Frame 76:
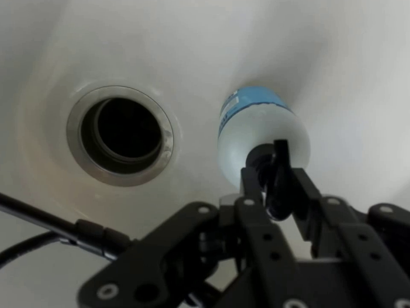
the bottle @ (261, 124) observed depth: 21cm
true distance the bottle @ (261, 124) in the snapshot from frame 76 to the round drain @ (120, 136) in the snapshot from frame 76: 20cm
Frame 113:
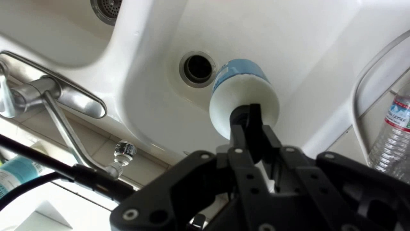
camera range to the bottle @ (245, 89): 19cm
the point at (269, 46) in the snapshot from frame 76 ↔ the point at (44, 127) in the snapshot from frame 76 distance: 25cm
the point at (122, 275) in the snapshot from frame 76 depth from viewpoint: 9cm
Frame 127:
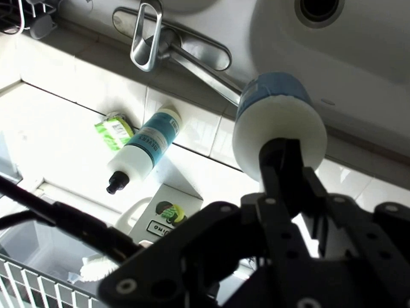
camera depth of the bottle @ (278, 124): 18cm
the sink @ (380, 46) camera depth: 73cm
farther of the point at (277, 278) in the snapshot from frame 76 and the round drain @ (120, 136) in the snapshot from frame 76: the round drain @ (120, 136) in the snapshot from frame 76
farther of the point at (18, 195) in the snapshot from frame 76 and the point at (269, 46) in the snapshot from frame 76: the point at (18, 195) in the snapshot from frame 76
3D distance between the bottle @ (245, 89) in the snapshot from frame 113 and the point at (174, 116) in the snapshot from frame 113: 50cm
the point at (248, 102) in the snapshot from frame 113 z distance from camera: 19cm
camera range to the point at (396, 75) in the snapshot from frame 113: 40cm
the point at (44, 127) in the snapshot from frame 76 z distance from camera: 34cm
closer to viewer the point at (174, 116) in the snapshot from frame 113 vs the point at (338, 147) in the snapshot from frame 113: the point at (338, 147) in the snapshot from frame 113
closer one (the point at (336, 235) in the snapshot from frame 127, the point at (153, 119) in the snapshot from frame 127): the point at (336, 235) in the snapshot from frame 127
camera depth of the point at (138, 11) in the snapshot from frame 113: 42cm
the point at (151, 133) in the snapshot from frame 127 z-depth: 55cm
